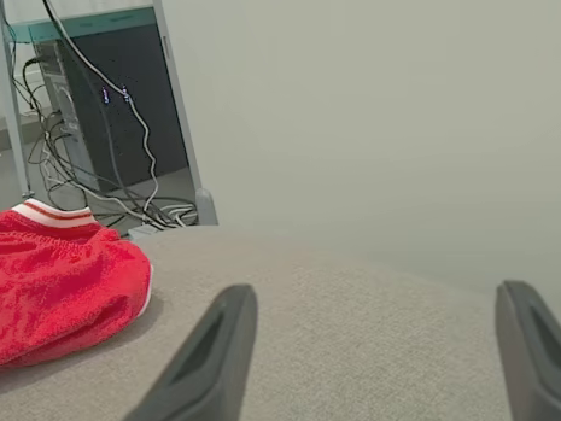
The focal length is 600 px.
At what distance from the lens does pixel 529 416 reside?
7.7 cm

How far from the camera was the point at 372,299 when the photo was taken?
1.436 ft

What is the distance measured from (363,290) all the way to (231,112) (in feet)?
1.93

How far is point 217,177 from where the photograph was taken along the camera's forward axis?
3.530ft

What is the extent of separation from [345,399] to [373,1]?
0.54 m

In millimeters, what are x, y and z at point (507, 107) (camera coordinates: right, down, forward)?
(249, -114, 637)

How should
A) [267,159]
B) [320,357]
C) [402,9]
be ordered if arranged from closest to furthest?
[320,357] → [402,9] → [267,159]

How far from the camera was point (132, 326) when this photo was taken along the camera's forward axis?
0.44m

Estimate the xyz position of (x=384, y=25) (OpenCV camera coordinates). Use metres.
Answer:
(0.124, -0.222, 0.721)

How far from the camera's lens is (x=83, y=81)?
174.2 cm

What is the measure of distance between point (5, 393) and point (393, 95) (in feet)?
1.77

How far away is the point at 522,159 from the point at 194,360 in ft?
2.06

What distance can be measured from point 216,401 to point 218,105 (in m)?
0.94

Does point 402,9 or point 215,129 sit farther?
point 215,129

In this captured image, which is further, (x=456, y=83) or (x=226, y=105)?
(x=226, y=105)

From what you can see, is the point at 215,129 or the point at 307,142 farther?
the point at 215,129

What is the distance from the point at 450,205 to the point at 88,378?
1.633 ft

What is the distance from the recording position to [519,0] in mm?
590

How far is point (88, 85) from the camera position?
175.0cm

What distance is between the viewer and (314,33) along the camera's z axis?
2.630ft

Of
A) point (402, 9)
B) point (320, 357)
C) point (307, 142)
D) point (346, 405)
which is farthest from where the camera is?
point (307, 142)

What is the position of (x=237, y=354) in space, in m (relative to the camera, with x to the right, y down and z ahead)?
(-0.007, 0.022, 0.092)

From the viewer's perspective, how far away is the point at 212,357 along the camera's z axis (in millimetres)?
88
